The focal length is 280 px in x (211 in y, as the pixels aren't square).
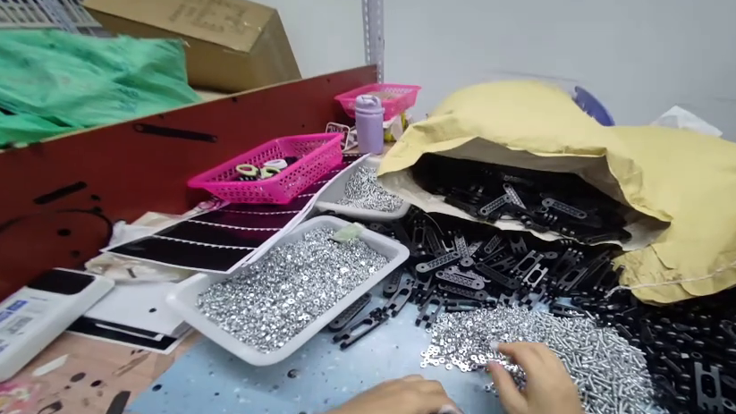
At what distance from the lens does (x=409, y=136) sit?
0.463m

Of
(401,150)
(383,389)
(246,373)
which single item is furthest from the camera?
(401,150)

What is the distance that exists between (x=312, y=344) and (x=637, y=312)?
17.14 inches

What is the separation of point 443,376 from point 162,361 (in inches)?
12.40

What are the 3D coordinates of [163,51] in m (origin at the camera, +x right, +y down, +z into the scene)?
(-0.457, -0.474, 0.897)

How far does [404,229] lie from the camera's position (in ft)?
1.519

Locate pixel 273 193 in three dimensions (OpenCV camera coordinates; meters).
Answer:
(-0.144, -0.023, 0.517)

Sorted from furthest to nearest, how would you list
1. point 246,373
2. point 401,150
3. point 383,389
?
point 401,150 → point 246,373 → point 383,389

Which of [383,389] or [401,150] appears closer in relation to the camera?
[383,389]

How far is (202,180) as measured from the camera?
567 mm

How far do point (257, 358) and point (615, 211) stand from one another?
1.976ft

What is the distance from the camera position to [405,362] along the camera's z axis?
0.300 m

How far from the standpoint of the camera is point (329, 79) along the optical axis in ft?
2.813

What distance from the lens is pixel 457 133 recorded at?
45.8 cm

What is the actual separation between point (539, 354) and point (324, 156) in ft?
1.798

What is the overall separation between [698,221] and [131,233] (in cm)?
82.9

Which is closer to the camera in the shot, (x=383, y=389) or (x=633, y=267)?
(x=383, y=389)

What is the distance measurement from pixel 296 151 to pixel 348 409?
657mm

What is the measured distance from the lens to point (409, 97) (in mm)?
943

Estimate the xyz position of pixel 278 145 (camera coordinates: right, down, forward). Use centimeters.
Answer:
(-17.9, -16.7, 71.1)

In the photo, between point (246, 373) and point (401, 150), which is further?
point (401, 150)

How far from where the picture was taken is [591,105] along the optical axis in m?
1.044

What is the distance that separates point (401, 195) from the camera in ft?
1.406
